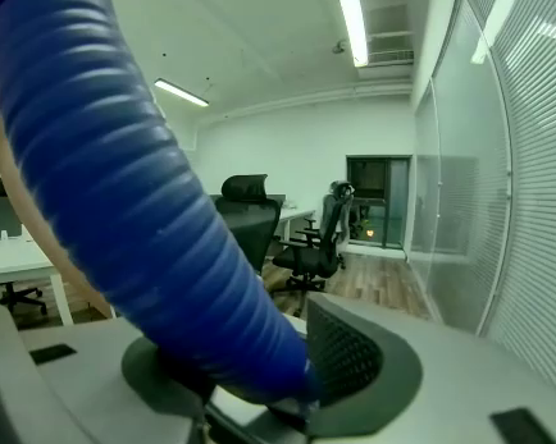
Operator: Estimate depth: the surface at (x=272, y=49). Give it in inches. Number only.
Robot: 100
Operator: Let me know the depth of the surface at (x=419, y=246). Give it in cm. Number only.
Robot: 245
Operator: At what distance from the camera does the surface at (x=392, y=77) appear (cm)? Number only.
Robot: 248
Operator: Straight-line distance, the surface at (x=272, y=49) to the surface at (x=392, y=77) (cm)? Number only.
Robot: 213
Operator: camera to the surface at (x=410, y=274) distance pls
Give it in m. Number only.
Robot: 2.52
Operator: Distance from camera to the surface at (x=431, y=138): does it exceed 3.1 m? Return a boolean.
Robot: false
